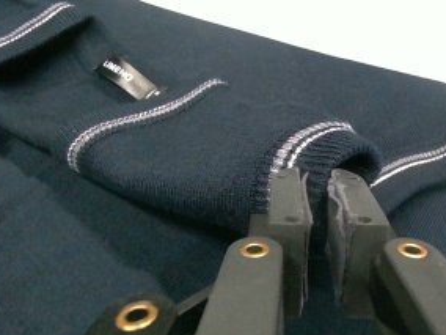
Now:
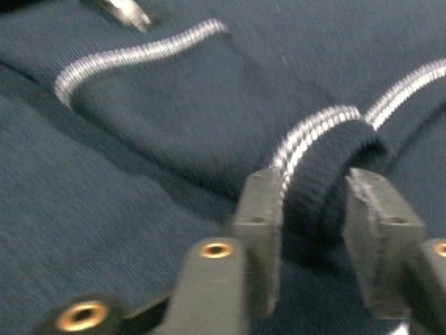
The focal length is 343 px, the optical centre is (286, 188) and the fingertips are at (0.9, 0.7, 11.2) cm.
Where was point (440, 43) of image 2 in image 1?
[413, 138]
